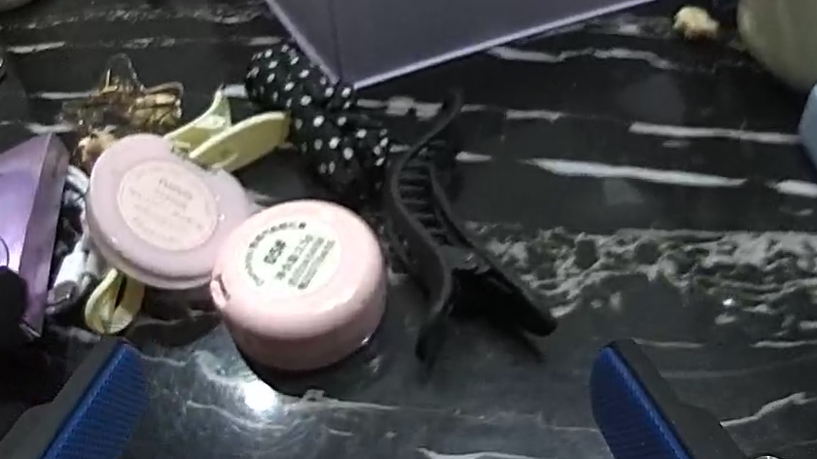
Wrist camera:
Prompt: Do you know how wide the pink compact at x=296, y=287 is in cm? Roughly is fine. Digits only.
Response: 5

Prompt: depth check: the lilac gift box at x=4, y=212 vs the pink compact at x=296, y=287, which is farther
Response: lilac gift box

